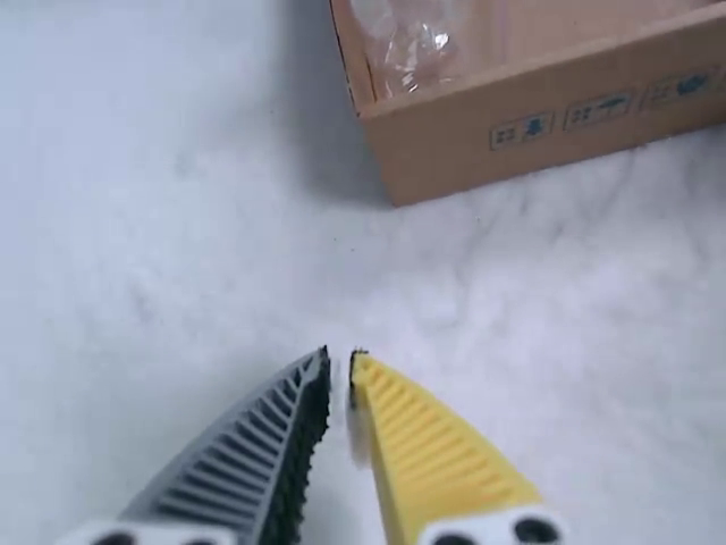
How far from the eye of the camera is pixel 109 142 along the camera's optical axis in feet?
0.74

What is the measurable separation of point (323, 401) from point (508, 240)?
8.1cm

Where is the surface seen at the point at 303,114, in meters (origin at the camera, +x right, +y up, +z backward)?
(-0.024, 0.064, -0.204)

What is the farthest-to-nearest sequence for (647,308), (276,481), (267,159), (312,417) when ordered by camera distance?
(267,159)
(647,308)
(312,417)
(276,481)

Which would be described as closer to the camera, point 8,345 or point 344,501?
point 344,501

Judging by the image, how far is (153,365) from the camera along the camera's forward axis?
0.18 metres

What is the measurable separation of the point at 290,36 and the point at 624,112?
0.460ft

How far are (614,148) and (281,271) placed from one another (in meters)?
0.12

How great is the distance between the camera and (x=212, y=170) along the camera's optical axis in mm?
207

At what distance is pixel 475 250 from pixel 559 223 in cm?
2.7

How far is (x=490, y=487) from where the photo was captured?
8.5 cm

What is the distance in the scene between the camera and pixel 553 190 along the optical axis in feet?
0.55

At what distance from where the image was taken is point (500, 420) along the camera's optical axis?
0.15 m

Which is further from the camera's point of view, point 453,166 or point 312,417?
point 453,166

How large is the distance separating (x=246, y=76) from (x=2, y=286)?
0.14 metres

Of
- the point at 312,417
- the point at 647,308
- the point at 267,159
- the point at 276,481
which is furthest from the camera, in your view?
the point at 267,159

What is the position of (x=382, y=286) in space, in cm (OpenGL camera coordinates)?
(0.6, -0.4, -17.1)

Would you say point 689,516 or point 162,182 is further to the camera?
point 162,182

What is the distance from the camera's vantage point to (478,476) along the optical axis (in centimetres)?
8.8

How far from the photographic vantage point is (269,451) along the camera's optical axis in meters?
0.10

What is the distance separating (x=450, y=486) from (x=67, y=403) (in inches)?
6.31

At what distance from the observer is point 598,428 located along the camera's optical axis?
14.1 centimetres

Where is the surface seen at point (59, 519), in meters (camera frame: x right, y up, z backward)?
(-0.104, -0.083, -0.174)
